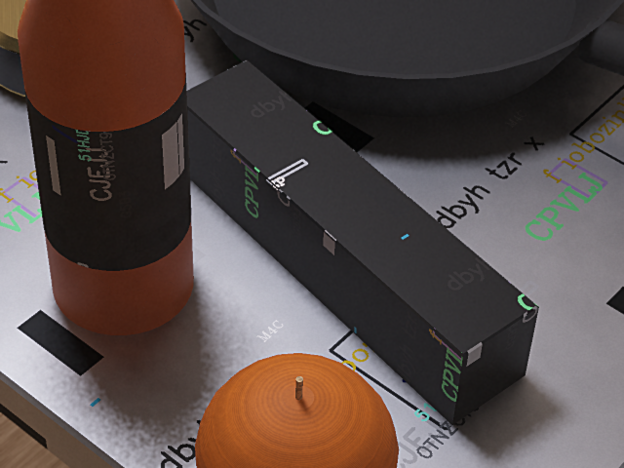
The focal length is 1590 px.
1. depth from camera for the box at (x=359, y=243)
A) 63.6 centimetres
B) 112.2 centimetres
A) 63.6 centimetres
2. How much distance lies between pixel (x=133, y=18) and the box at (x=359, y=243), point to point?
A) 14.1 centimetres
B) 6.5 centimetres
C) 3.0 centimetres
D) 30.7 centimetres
A) 14.1 centimetres
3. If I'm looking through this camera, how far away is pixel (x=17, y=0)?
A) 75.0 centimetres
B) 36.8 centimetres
A) 75.0 centimetres
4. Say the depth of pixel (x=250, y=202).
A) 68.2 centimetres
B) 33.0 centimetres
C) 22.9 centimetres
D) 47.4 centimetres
A) 68.2 centimetres
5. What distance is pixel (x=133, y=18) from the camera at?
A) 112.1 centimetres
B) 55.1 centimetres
B) 55.1 centimetres
